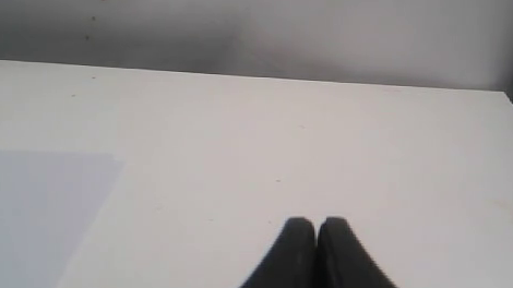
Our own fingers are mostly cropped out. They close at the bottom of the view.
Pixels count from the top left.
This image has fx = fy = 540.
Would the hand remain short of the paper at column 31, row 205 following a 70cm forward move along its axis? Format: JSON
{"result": false}
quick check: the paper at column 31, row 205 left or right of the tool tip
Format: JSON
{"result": "left"}
